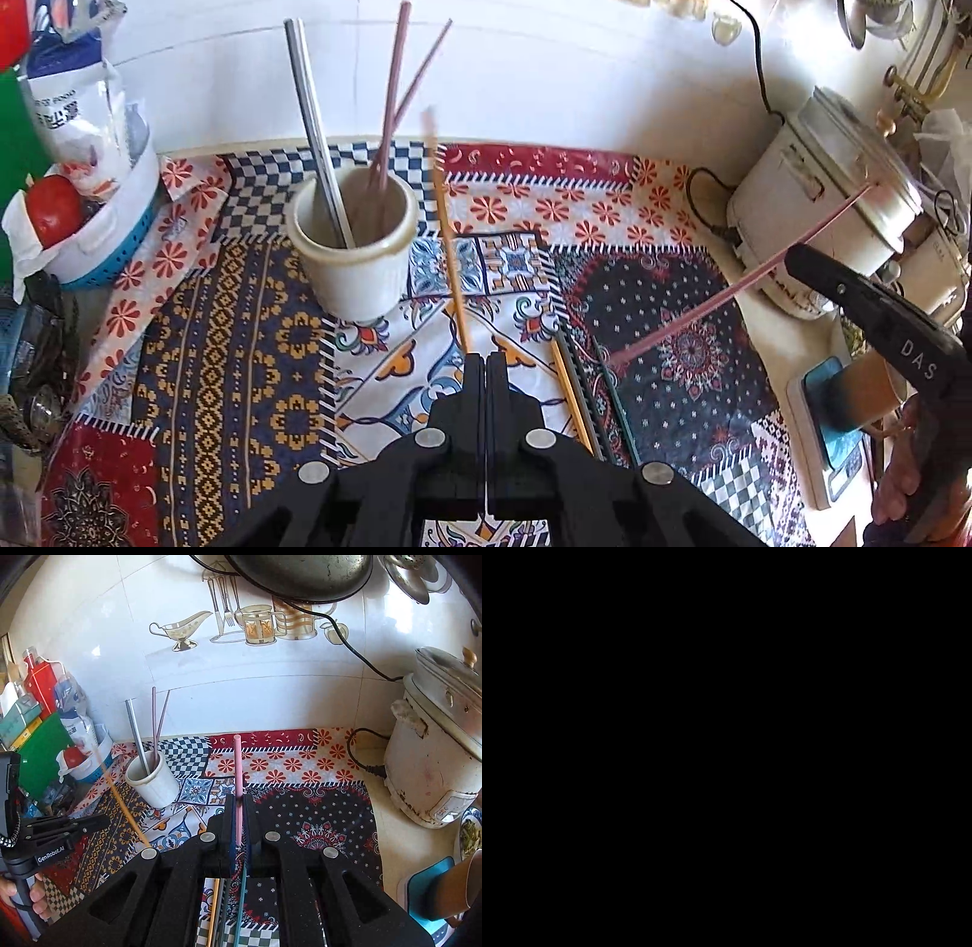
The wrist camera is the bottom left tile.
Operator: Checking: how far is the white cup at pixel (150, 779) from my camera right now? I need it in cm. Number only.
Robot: 30.4
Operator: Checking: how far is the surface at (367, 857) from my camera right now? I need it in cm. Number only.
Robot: 20.9
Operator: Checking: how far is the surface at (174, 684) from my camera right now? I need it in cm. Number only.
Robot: 37.2
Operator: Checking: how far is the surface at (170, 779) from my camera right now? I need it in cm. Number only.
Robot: 35.3
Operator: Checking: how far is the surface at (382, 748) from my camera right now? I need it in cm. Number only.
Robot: 34.0
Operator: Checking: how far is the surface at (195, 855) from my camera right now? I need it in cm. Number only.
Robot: 6.7
